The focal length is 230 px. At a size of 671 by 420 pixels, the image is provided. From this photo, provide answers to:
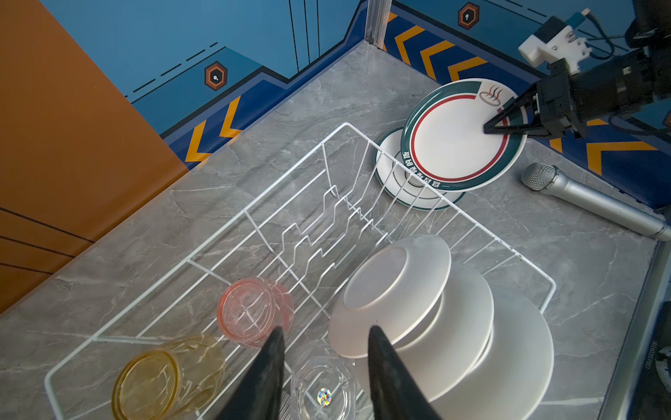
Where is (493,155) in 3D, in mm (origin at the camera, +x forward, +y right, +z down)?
(361, 257, -73)

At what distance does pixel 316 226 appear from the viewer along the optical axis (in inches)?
16.50

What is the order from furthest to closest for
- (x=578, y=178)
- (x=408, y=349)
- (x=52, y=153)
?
(x=578, y=178) → (x=52, y=153) → (x=408, y=349)

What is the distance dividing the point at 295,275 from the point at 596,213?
1.771 ft

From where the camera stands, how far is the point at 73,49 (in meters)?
0.28

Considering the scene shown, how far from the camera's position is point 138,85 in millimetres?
343

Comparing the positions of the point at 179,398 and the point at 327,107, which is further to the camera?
the point at 327,107

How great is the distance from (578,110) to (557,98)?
0.03m

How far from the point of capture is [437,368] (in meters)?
0.21

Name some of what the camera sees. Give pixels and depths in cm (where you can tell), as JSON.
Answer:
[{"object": "green-and-red plate", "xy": [453, 138], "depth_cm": 40.2}, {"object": "clear tumbler", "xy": [323, 389]}, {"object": "pink tumbler", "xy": [254, 310], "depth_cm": 25.9}]

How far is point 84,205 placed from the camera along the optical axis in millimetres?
383

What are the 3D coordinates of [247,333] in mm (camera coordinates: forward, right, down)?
(250, -84, 126)

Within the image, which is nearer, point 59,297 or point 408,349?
point 408,349

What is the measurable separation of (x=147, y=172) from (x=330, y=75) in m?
0.44

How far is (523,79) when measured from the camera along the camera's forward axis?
0.50 m

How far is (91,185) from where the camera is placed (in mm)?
374

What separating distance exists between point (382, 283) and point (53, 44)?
0.44 metres

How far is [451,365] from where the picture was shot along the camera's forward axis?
0.20 m
